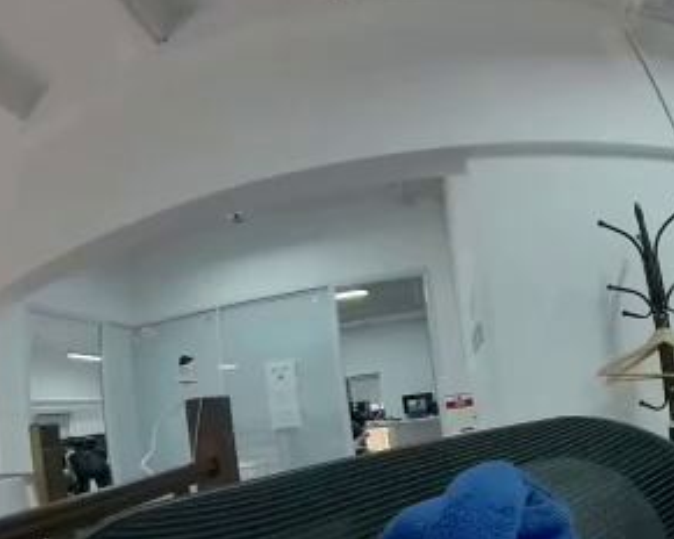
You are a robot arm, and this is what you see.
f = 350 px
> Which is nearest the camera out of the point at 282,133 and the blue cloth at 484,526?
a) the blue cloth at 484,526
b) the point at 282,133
a) the blue cloth at 484,526
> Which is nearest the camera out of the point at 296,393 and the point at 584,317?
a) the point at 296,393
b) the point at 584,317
b) the point at 584,317
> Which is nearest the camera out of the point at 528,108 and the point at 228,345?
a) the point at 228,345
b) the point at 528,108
b) the point at 528,108
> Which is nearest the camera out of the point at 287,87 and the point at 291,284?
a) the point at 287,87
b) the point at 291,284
a) the point at 287,87
